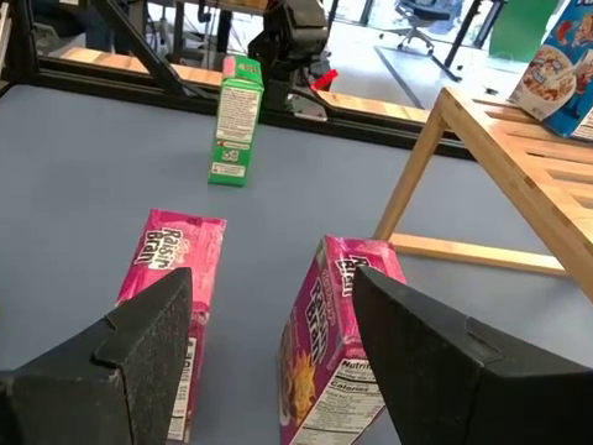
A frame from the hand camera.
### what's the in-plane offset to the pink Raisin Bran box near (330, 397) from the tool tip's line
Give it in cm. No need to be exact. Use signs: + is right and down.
(3, 9)

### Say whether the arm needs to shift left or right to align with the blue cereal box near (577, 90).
right

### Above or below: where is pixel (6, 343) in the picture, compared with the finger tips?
Below.

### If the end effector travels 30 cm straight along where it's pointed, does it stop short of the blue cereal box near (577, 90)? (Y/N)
N.

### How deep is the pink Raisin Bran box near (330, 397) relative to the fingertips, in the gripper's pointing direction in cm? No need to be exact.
6

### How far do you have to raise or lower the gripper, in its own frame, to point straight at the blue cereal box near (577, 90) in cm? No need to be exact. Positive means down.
-5

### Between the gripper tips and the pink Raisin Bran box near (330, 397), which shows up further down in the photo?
The pink Raisin Bran box near (330, 397).

